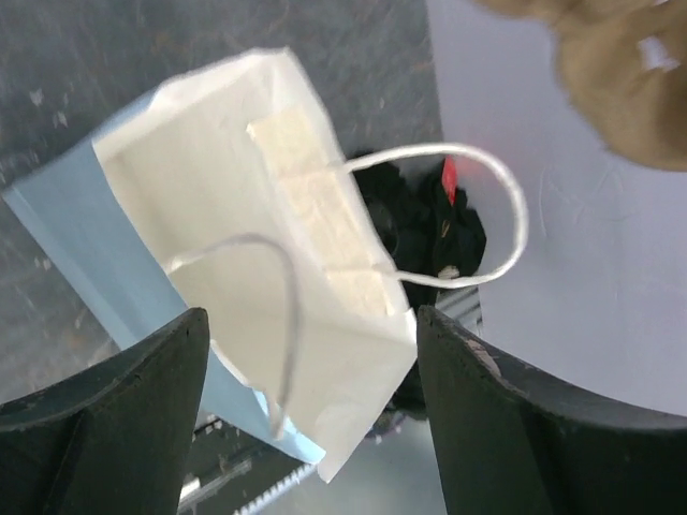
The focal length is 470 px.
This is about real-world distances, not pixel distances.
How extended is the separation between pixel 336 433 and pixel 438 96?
653 mm

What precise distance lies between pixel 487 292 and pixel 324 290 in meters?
0.600

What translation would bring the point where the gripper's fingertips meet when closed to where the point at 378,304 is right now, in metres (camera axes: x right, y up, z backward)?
(0.034, -0.013, -0.175)

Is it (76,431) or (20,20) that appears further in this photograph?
(20,20)

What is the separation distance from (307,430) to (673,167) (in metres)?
0.251

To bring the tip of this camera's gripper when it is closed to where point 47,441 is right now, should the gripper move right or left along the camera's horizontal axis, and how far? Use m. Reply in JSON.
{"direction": "left", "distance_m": 0.027}

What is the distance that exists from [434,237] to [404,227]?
0.212 ft

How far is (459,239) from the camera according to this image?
2.507 feet

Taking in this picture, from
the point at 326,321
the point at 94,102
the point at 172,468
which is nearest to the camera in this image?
the point at 172,468

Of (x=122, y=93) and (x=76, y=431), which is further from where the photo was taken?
(x=122, y=93)

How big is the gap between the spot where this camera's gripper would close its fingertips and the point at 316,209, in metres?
0.170

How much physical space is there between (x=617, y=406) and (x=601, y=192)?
71.3 cm

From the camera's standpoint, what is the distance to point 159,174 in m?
0.408

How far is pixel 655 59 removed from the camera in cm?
23.3

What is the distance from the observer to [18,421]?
62 mm

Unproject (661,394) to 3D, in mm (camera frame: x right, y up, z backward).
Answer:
(472, -204, -712)

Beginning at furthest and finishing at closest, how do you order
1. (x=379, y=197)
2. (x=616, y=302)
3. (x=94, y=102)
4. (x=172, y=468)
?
(x=616, y=302) > (x=379, y=197) > (x=94, y=102) > (x=172, y=468)

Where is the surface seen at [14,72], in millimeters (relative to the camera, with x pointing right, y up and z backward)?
(-275, 155, -369)

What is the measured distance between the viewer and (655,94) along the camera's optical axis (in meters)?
0.237

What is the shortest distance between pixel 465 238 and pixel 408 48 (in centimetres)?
31.7

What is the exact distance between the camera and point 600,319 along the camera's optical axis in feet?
2.448

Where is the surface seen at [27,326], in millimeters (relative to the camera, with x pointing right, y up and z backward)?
(-271, -59, -380)

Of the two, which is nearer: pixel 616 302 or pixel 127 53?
pixel 127 53

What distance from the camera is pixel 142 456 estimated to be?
88mm

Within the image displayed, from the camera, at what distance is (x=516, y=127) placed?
0.753 metres

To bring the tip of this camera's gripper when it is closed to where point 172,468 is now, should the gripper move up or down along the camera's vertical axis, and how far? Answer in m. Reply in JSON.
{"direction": "down", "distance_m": 0.031}

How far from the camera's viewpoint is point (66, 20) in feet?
1.296
